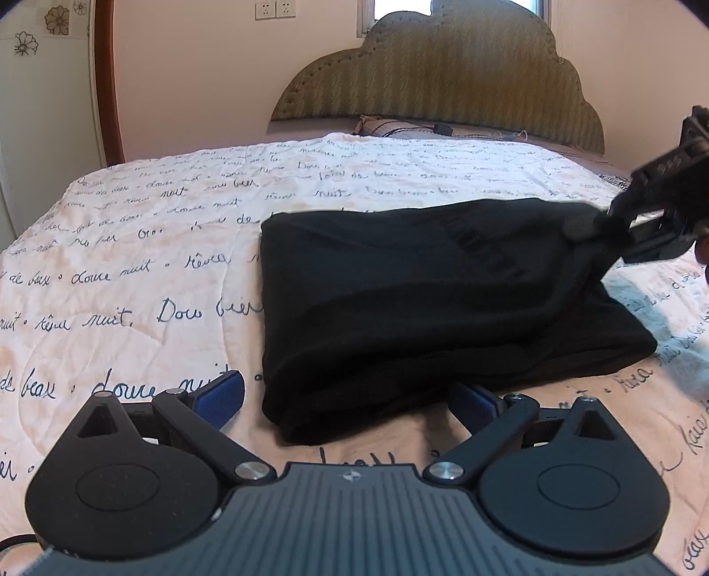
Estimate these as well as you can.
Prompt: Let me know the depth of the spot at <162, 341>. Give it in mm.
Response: 186 millimeters.

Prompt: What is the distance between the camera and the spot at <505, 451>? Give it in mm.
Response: 72 millimeters.

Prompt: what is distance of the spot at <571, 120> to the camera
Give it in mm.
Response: 1492 millimeters.

